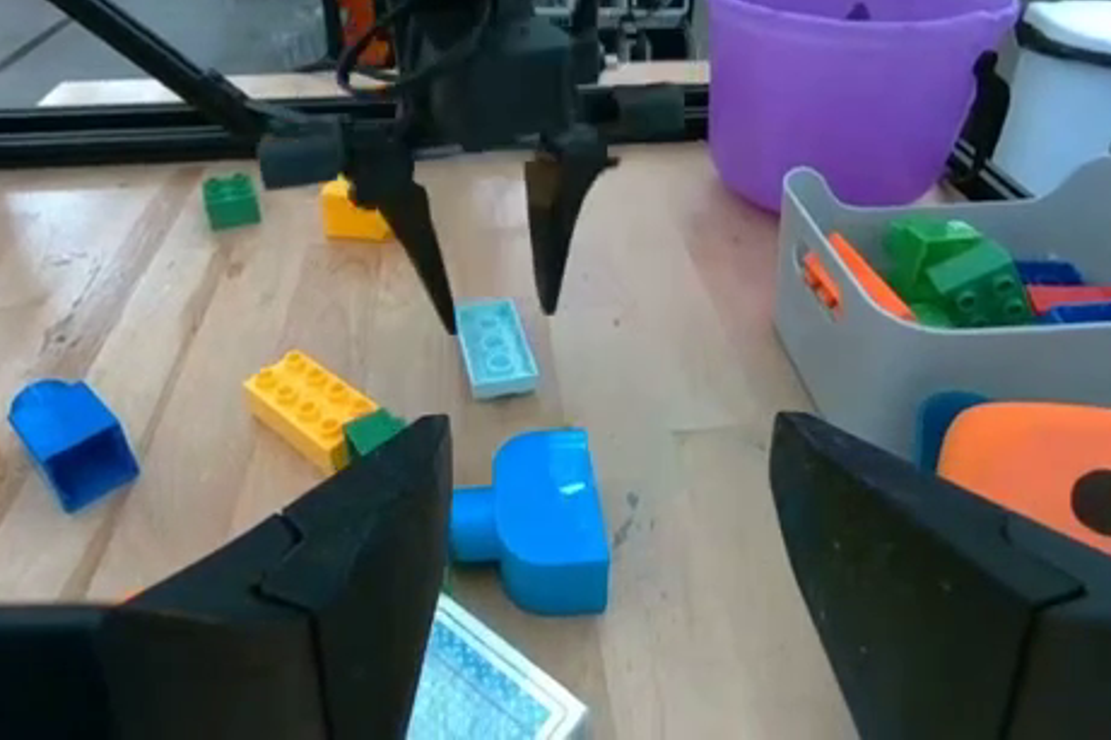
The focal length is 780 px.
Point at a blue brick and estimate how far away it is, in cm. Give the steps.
Position in the image: (61, 418)
Opposite edges: (39, 381), (107, 492)
Span in pixels = sqrt((107 - 39)**2 + (492 - 381)**2) = 130 px
Actual span ~ 5.8 cm
Distance = focal length * actual span / span in pixels = 780 * 5.8 / 130 = 34.8 cm
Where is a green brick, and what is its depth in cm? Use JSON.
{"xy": [232, 208], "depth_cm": 49.7}
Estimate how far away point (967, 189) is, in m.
0.524
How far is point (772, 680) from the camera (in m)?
0.259
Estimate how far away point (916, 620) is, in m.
0.071
